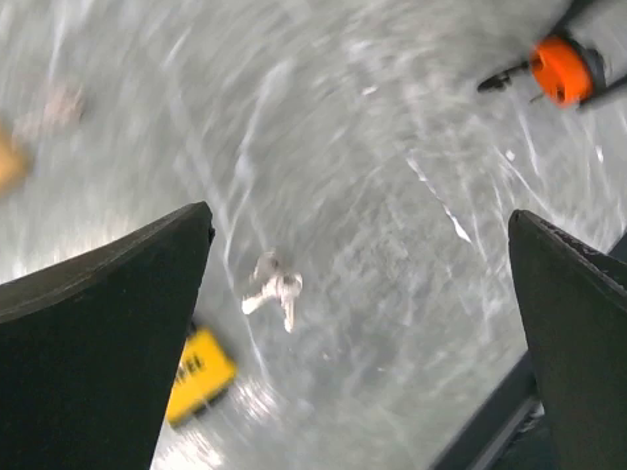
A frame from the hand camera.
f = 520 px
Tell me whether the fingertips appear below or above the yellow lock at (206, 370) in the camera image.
above
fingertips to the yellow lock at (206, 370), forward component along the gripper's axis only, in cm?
roughly 2 cm
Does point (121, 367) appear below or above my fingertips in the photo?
below
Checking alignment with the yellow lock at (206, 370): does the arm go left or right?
left
